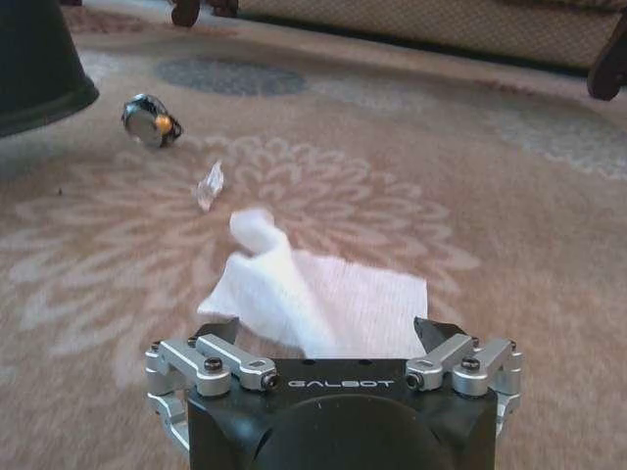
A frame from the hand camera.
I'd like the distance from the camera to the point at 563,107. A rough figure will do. 1.09 meters.
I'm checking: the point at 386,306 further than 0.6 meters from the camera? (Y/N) N.
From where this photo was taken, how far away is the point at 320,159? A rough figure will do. 0.56 meters.
